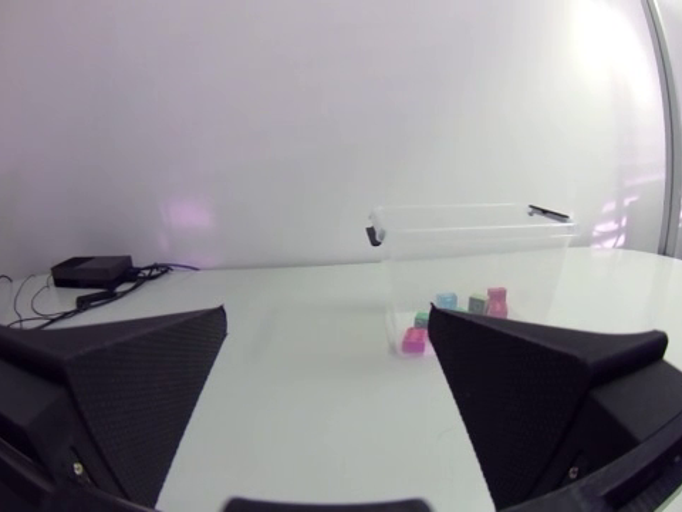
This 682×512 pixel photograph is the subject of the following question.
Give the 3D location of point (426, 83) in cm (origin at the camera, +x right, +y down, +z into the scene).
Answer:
(22.0, -42.6, 70.2)

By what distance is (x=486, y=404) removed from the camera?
7.1 centimetres

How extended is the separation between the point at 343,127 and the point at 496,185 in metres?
0.44

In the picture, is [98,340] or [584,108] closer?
[98,340]

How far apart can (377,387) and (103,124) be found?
92.2 cm

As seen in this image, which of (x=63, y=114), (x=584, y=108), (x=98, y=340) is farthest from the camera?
(x=584, y=108)

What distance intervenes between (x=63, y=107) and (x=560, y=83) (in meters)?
1.53

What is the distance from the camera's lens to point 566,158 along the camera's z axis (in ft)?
2.56

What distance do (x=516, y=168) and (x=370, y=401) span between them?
0.75 metres

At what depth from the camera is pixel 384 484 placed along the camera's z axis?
0.23 m

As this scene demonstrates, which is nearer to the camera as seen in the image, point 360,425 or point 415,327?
point 360,425

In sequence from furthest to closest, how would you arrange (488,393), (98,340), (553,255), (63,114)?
1. (63,114)
2. (553,255)
3. (488,393)
4. (98,340)

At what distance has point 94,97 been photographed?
0.63m

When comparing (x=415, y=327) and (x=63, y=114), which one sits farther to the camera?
(x=63, y=114)

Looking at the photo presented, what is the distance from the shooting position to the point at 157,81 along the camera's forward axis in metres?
0.65

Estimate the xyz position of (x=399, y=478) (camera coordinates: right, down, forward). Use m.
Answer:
(0.053, 0.196, 0.231)

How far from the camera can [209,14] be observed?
60.4 cm

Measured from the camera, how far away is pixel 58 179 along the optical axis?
0.69 meters

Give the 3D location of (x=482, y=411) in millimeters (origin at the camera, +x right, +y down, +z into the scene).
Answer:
(37, 42, 72)

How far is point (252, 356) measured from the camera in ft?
1.41

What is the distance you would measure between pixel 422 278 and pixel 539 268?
16.6cm

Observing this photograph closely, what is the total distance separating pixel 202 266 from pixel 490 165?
2.681 ft

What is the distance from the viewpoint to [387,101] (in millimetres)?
712
